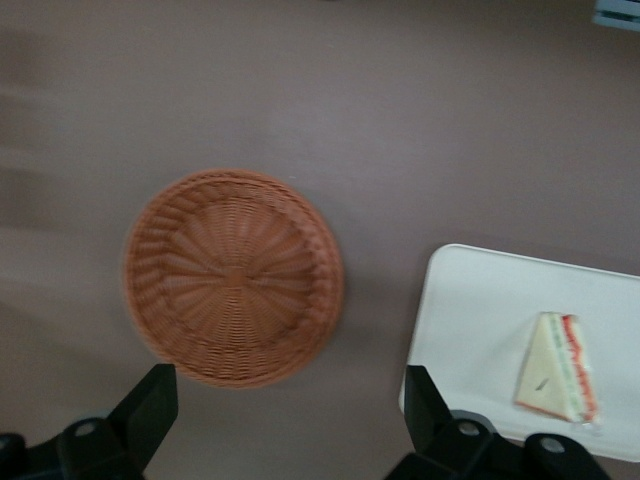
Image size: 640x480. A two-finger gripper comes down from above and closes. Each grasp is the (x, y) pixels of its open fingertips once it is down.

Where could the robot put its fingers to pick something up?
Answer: [[554, 390], [601, 406]]

